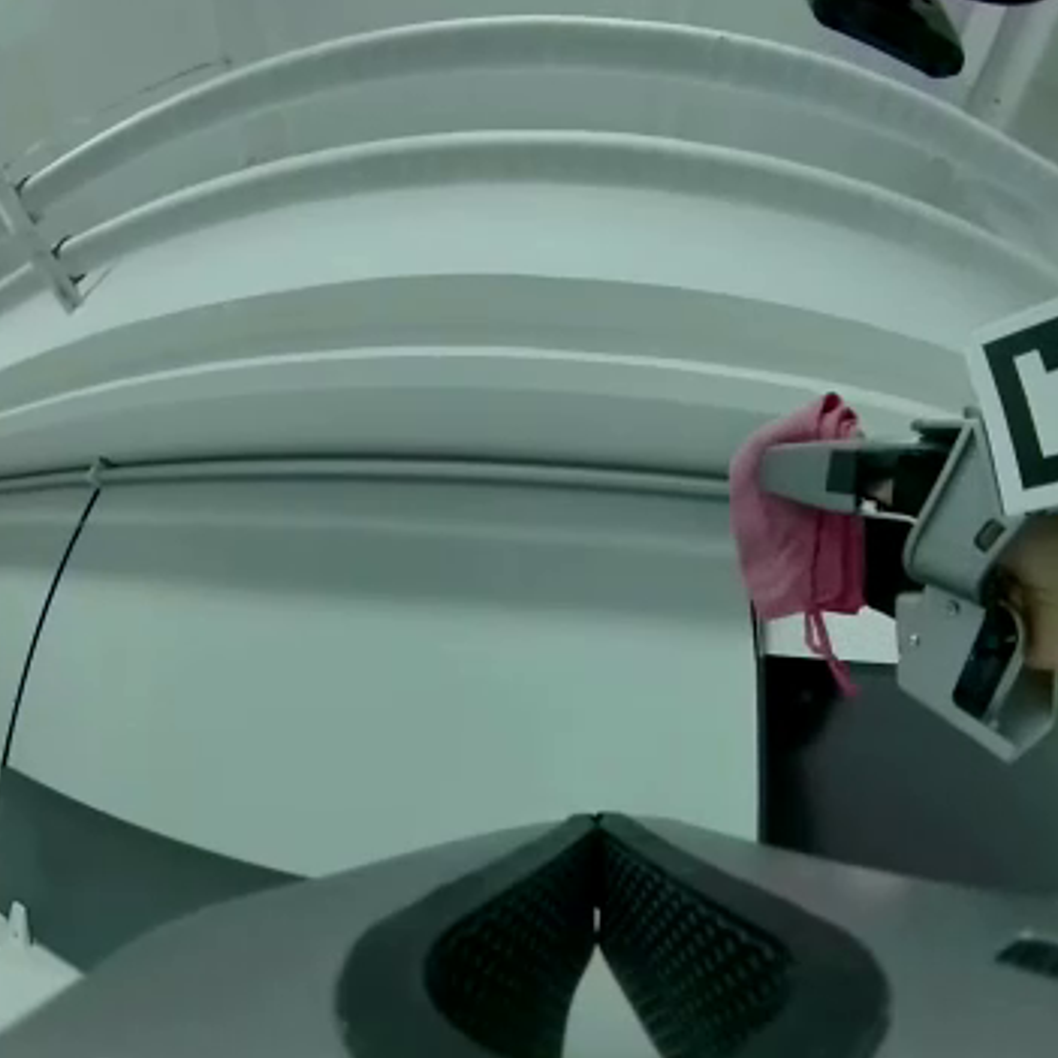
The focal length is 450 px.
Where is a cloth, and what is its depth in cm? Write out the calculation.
Position in the image: (803, 559)
Opposite edges: (737, 548), (864, 544)
Apparent size = sqrt((864 - 737)**2 + (548 - 544)**2) = 127 px
Actual size ~ 7.0 cm
Depth = focal length * actual size / apparent size = 450 * 7.0 / 127 = 24.8 cm
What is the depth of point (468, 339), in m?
0.877
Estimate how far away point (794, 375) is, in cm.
90.6
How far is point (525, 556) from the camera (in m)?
0.884
